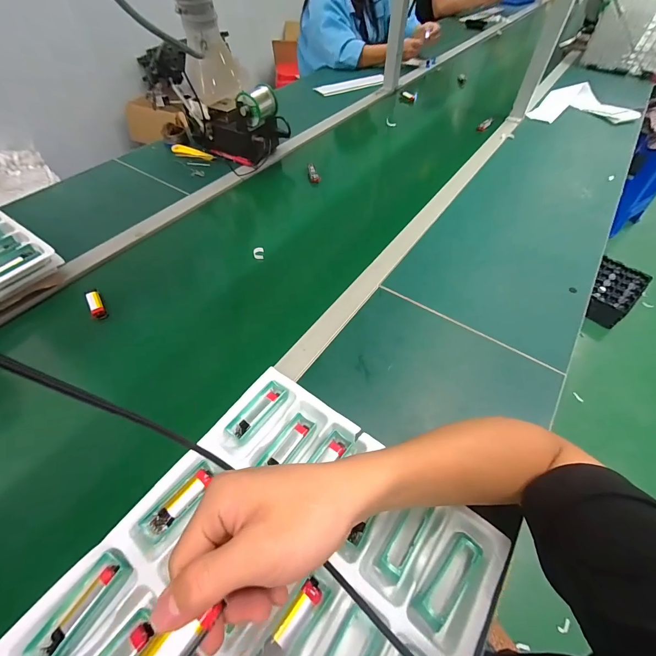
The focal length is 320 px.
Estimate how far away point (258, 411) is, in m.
0.387
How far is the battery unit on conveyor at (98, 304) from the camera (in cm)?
51.6
